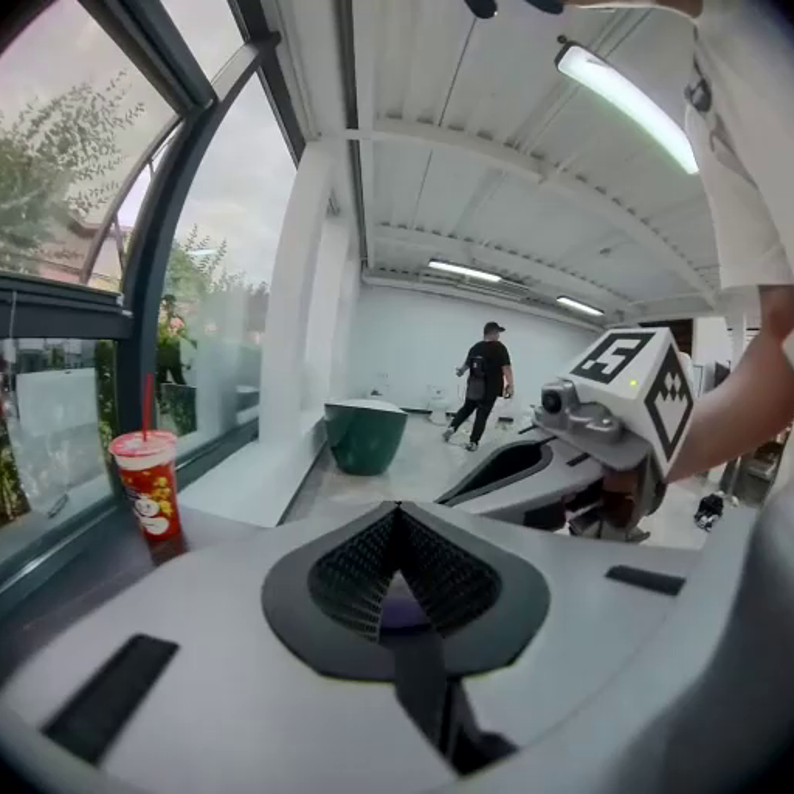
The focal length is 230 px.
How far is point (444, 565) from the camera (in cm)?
7.4
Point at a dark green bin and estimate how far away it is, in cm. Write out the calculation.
Location: (366, 436)
Endpoints: (326, 437), (400, 437)
Apparent span = 400 - 326 = 74 px
Actual span ≈ 64.1 cm
Depth = focal length · actual span / apparent span = 230 · 64.1 / 74 = 199.2 cm
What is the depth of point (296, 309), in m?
1.255
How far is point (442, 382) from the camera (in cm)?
444.7
